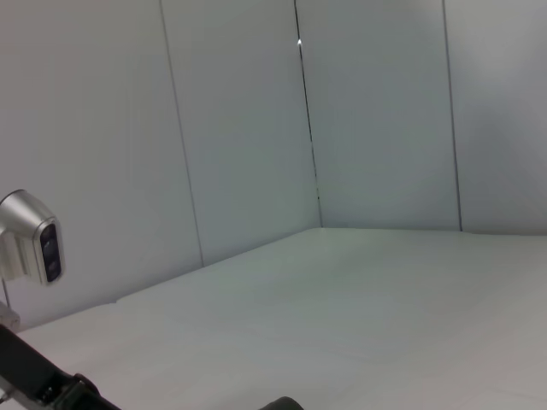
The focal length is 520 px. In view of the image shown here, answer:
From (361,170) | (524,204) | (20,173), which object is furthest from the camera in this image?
(361,170)

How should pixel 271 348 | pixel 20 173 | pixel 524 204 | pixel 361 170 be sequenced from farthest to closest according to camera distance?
pixel 361 170, pixel 524 204, pixel 20 173, pixel 271 348

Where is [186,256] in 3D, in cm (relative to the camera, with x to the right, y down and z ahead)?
(-19.0, 10.4, 107.1)

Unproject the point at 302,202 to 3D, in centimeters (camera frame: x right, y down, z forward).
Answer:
(6.2, -0.9, 130.5)

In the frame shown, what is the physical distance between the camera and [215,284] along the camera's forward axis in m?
0.96

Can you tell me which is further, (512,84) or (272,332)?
(512,84)

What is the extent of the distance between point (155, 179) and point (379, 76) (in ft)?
1.73

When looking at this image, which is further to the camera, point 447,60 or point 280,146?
point 280,146

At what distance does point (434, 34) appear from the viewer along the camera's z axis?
3.376 ft

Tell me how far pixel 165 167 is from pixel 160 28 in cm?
26.8

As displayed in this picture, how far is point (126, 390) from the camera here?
56.9 centimetres

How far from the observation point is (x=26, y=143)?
0.84 metres

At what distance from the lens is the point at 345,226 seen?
129.3cm

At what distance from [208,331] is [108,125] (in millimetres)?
445

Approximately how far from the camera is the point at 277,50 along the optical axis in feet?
4.00

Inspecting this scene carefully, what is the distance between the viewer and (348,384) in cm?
51.3

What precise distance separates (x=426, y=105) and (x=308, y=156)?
1.112 feet

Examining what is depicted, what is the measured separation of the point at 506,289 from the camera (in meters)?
0.72

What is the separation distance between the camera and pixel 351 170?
1243 mm

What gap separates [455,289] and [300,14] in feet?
2.59

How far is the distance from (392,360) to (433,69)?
0.69 metres

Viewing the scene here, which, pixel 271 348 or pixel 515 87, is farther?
pixel 515 87

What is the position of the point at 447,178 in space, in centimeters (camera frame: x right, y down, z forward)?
(35.0, -5.7, 107.8)
